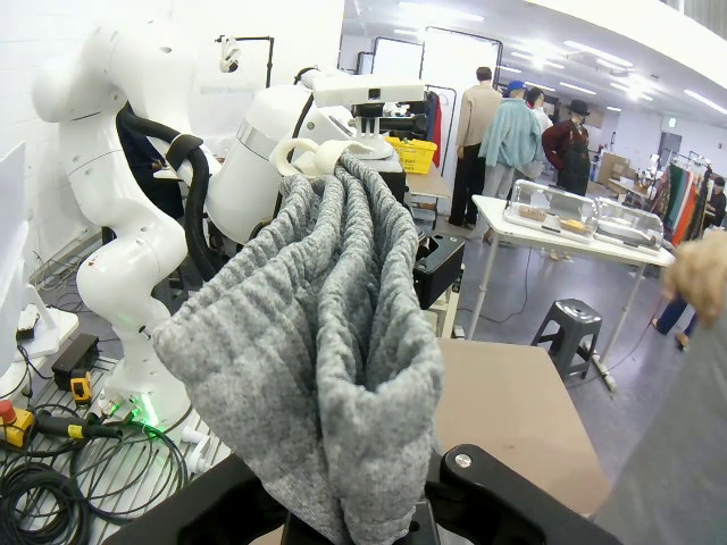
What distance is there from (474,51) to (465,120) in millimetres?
872

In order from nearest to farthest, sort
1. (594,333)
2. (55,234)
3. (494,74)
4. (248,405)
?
(248,405) → (594,333) → (55,234) → (494,74)

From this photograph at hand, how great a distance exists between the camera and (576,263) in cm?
376.1

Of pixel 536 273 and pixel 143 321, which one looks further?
pixel 536 273

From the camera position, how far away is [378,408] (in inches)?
2.43

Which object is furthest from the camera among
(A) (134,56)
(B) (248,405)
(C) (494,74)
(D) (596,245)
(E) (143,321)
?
(C) (494,74)

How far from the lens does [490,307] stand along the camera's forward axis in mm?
2832

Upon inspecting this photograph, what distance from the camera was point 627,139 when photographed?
4.67 meters

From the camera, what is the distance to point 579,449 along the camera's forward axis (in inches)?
24.42

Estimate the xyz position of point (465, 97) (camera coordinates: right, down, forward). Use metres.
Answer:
(1.008, -1.848, 3.742)

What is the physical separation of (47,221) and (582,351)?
3.66 metres

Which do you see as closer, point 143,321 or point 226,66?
point 143,321

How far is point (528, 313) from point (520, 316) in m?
0.08

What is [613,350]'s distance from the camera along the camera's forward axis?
96.88 inches

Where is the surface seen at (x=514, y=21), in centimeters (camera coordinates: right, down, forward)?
(170.0, -296.6, 379.2)

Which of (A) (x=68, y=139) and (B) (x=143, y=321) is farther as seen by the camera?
(B) (x=143, y=321)

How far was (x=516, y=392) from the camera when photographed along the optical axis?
2.489 feet

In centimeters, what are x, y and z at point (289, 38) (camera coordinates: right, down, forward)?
(-67.7, -220.7, 322.5)

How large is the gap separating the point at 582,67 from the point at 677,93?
1503 millimetres

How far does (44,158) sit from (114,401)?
8.249ft

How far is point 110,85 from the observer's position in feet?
1.61

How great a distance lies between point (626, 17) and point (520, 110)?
154.9 centimetres

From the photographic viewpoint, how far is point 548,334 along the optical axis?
2.38m
